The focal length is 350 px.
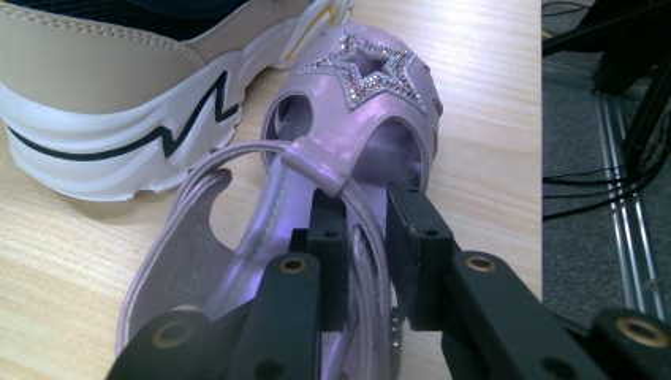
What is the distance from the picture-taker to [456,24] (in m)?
0.21

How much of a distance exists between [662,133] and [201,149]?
1414 mm

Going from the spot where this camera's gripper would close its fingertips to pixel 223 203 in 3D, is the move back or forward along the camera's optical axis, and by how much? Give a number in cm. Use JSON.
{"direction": "forward", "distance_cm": 3.3}

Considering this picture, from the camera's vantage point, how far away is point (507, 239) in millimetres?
144

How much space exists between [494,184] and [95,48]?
6.29 inches

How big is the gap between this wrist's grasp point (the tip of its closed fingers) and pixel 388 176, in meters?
0.02

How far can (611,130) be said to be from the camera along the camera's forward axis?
1.07m

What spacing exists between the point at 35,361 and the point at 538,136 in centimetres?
22.7

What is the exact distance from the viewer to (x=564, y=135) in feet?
3.46

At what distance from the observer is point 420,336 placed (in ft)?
0.41

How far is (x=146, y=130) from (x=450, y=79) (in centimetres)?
15.2

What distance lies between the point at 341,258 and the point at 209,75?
0.332ft

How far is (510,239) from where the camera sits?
0.14m

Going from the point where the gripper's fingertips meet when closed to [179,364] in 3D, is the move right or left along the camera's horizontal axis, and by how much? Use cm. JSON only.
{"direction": "left", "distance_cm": 3.1}

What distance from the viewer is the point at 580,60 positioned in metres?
1.21

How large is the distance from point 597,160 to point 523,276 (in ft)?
3.71

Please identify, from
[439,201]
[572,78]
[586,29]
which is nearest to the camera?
[439,201]

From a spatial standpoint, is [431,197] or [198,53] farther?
[431,197]

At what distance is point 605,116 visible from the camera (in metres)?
1.10

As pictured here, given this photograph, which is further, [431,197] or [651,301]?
[651,301]

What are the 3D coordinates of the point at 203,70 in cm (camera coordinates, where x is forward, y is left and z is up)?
(13.4, 5.1, 4.7)

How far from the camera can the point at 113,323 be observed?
0.12m

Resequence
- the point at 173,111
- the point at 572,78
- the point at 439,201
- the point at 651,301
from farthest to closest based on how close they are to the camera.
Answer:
the point at 572,78
the point at 651,301
the point at 439,201
the point at 173,111

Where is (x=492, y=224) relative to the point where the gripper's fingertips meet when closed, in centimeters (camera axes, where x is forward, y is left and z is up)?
(3.5, -5.9, -0.8)

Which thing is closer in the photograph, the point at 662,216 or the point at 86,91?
the point at 86,91

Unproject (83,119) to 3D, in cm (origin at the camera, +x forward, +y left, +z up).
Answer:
(11.4, 8.4, 2.3)

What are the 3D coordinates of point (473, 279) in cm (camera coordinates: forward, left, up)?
(6.5, -2.6, -1.7)
